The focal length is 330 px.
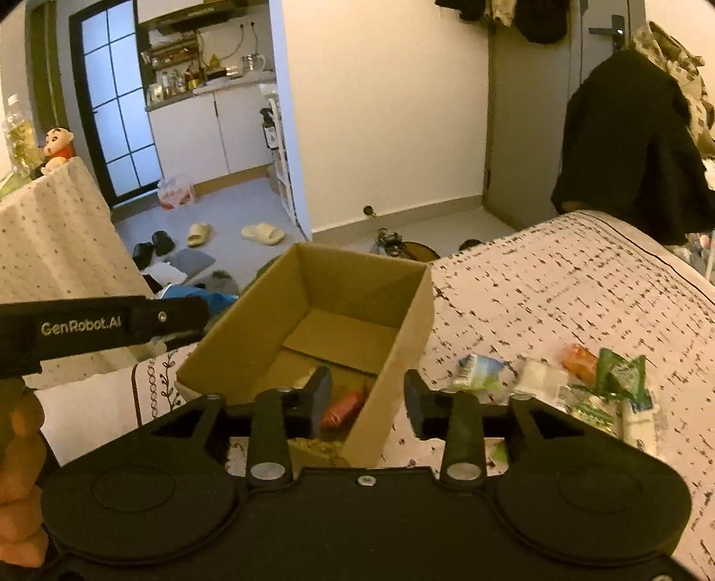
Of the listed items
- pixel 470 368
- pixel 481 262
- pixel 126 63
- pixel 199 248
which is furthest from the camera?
pixel 126 63

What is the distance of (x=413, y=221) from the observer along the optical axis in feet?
5.098

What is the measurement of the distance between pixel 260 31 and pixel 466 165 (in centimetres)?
209.5

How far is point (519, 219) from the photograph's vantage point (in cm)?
146.8

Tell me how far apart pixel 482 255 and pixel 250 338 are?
343 millimetres

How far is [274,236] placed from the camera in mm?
1479

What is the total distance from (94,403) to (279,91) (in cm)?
131.2

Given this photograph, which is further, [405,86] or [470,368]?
[405,86]

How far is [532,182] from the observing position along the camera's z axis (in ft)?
4.297

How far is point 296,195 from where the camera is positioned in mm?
1452

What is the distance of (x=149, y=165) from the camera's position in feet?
7.511

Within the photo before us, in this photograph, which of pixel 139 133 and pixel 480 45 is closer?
pixel 480 45

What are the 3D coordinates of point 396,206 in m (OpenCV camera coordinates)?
(0.133, -0.403, 1.502)

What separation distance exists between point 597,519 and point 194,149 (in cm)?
256.4

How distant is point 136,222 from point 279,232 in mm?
1366

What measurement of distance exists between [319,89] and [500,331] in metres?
1.126

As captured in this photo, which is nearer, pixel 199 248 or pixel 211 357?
pixel 211 357

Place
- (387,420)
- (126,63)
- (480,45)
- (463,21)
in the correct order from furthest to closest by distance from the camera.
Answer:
1. (126,63)
2. (480,45)
3. (463,21)
4. (387,420)

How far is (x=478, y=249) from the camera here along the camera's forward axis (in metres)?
0.487

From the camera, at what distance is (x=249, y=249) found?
1.472m

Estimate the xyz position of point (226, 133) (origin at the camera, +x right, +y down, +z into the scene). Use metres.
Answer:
(-1.000, -1.144, 2.032)

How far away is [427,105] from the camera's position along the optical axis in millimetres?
1265

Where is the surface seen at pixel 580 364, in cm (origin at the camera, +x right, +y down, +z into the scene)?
(22.4, 7.3, 29.4)
